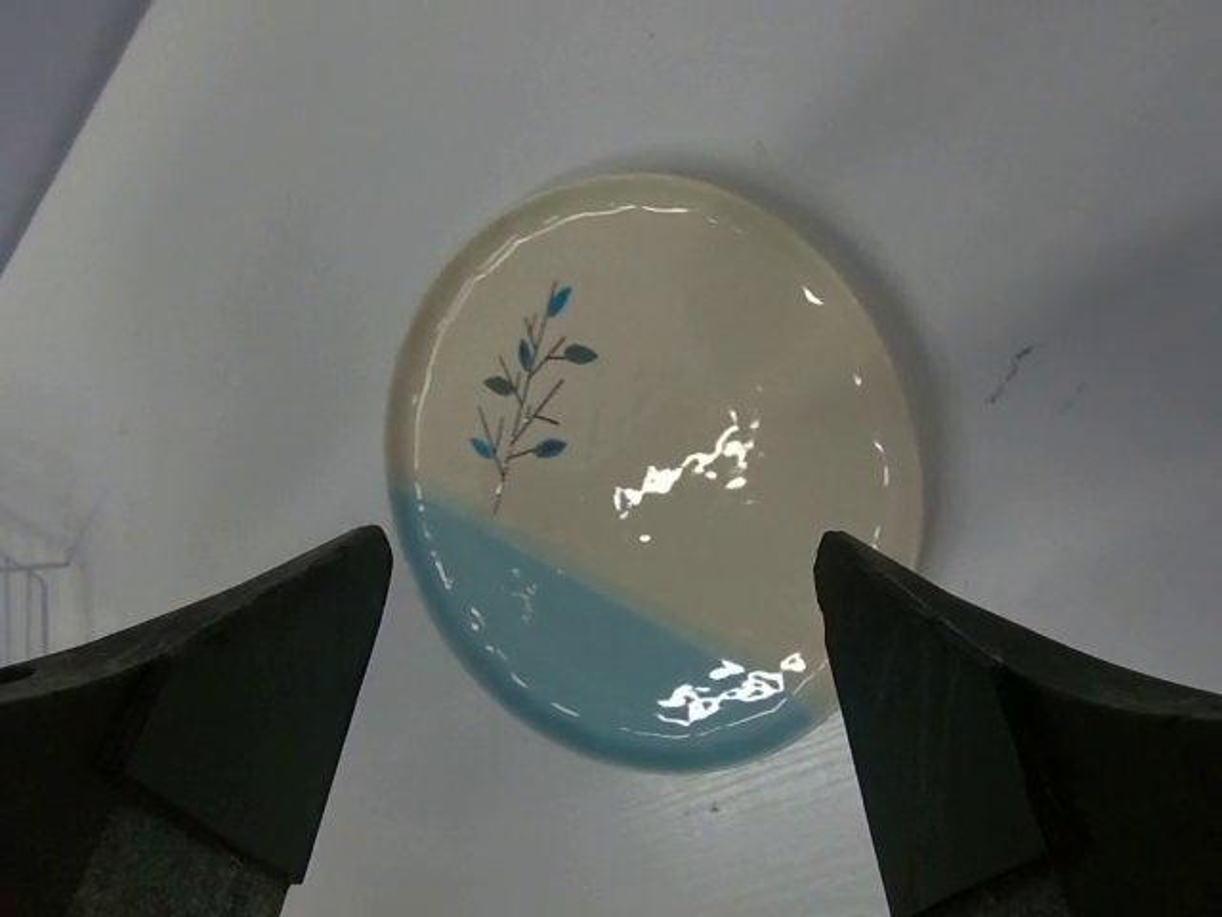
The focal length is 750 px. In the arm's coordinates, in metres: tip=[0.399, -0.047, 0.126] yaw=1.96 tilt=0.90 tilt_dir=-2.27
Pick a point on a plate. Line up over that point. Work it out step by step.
Plate: at (646, 396)
Going straight down, the gripper lands at: (777, 483)
Gap right in the image ≈ -0.046 m
Gap up in the image ≈ 0.027 m
Image right, in the arm's axes = (cos(yaw), sin(yaw)) = (cos(1.96), sin(1.96)) = (-0.379, 0.925)
Image up, in the arm's axes = (-sin(yaw), cos(yaw)) = (-0.925, -0.379)
Move = gap right · image right + gap up · image up = -0.046 · (-0.379, 0.925) + 0.027 · (-0.925, -0.379) = (-0.008, -0.053) m
Target = tip + move = (0.399, -0.047) + (-0.008, -0.053) = (0.391, -0.100) m
Distance to move = √((-0.008)² + (-0.053)²) = 0.054 m
Lined up already (within 0.02 m)? 0.054 ≥ 0.02, so no
